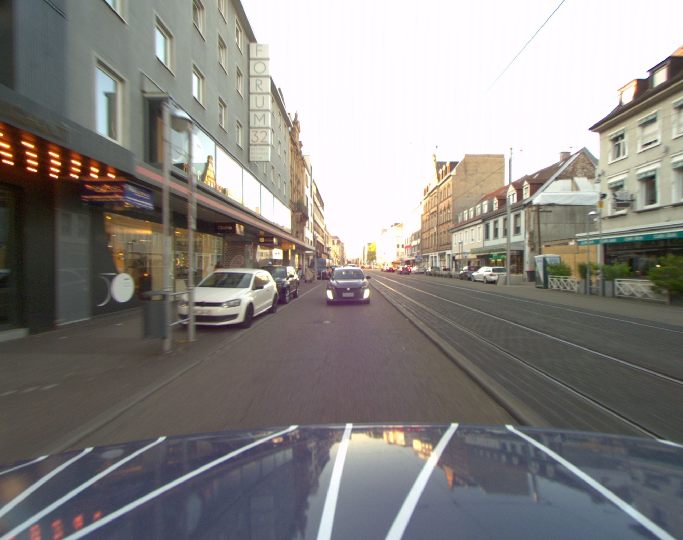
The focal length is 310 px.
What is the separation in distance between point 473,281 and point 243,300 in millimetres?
27375

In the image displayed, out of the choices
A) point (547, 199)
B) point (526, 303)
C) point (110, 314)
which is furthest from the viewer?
point (547, 199)

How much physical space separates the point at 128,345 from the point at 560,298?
1759cm

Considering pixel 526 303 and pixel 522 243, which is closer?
pixel 526 303

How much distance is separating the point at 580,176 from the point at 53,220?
3634cm

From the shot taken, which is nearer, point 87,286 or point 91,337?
point 91,337

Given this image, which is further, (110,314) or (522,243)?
(522,243)

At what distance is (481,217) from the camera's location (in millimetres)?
38186

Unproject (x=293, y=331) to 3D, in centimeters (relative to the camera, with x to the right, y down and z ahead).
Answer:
(-120, 158, 800)

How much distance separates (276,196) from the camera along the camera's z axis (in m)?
23.9

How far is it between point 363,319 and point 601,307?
988 cm

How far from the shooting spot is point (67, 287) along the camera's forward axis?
743 centimetres

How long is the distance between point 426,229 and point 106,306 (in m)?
65.3

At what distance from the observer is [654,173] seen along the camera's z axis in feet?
52.9

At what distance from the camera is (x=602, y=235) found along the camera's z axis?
17.8 m

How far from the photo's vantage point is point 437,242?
58.5m

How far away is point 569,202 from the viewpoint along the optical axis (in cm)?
2771

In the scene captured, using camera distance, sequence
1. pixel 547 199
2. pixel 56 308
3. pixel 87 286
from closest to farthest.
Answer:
pixel 56 308 → pixel 87 286 → pixel 547 199

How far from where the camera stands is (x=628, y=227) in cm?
1782

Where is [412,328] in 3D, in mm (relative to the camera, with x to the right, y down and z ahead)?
(1811, 1463, 7803)

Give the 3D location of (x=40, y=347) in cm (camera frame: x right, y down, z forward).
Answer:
(-586, 151, 628)

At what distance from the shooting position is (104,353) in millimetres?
5948

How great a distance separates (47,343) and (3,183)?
324 centimetres
